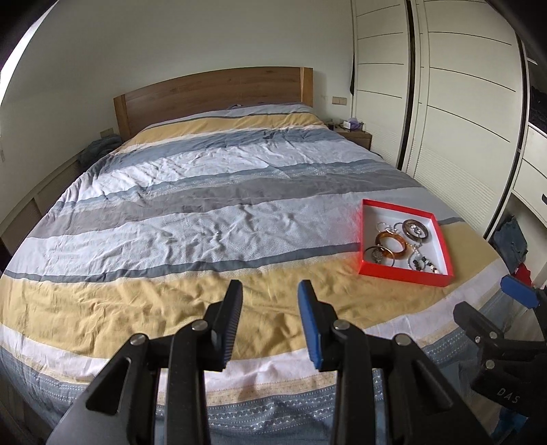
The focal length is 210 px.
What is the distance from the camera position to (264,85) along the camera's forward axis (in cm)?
153.3

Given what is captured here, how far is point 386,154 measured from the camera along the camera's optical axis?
1.545 metres

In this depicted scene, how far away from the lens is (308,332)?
0.274 ft

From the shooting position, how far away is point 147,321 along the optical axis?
274 mm

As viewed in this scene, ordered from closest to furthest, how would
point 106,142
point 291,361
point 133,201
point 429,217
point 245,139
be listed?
point 291,361 → point 429,217 → point 133,201 → point 245,139 → point 106,142

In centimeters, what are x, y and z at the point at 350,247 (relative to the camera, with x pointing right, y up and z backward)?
(16.2, -3.5, -40.5)

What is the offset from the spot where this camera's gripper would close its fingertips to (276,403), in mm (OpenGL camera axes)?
(6, -168, -55)

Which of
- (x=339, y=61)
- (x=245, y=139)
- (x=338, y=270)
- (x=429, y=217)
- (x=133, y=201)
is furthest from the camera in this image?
(x=339, y=61)

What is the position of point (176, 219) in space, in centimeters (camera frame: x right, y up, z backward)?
(-23.7, 2.7, -48.8)

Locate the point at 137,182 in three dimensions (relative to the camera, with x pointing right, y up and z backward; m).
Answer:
(-0.539, 0.195, -0.709)

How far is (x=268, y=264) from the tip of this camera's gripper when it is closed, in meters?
0.252

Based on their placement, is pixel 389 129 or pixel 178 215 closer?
pixel 178 215

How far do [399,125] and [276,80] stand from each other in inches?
43.85

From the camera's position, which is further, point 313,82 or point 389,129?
point 313,82

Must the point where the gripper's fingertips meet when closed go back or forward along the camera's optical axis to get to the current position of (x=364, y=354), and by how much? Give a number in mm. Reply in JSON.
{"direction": "back", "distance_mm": 71}

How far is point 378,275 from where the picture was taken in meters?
0.342

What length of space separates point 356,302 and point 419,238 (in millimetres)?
250

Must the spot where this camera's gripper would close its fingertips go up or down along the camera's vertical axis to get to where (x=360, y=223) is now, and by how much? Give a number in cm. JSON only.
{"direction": "up", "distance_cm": 5.1}

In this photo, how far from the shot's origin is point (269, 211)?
1.670 ft

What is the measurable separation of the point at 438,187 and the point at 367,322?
4.414 feet

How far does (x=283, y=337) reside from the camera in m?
0.275

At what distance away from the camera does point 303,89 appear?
159.9 centimetres

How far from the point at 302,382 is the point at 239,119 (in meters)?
1.535

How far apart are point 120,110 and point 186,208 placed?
1.754 meters

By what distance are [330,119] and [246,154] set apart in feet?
4.932

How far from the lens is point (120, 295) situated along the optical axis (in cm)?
31.0
